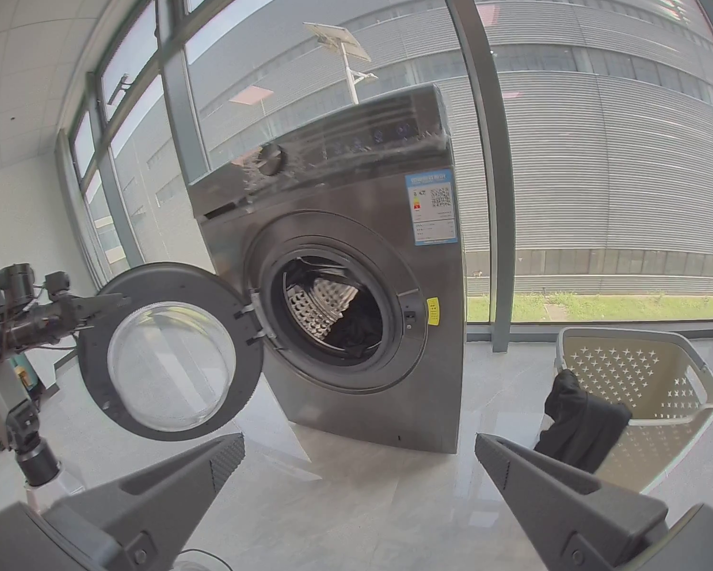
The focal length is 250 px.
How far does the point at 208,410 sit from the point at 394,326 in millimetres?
504

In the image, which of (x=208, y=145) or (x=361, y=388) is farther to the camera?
(x=208, y=145)

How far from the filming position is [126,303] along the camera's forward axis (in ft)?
1.31

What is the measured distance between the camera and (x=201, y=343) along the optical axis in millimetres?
504

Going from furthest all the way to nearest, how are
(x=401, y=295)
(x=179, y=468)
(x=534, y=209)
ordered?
1. (x=534, y=209)
2. (x=401, y=295)
3. (x=179, y=468)

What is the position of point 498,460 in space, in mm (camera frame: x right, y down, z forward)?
(55, 65, 72)

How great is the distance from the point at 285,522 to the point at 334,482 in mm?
181

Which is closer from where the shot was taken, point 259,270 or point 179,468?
point 179,468

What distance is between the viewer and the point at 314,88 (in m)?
0.96

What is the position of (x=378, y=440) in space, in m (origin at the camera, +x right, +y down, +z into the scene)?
(0.067, 0.467, 0.659)

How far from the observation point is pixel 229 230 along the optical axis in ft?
1.74

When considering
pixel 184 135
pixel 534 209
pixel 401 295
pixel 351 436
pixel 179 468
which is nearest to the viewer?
pixel 179 468

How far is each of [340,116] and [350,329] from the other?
51.4cm

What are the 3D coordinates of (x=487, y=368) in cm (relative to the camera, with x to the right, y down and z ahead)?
(52.1, 32.0, 87.8)

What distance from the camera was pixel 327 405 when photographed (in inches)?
26.43

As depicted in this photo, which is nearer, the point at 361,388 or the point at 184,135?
the point at 361,388

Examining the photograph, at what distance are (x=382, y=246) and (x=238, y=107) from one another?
1.32 m

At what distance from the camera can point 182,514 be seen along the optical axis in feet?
0.15

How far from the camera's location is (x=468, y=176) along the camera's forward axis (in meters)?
0.87

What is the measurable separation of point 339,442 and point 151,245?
7.559ft

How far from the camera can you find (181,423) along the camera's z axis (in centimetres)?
46.3

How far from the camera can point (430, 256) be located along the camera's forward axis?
1.294ft

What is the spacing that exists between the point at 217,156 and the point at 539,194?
1.63 metres
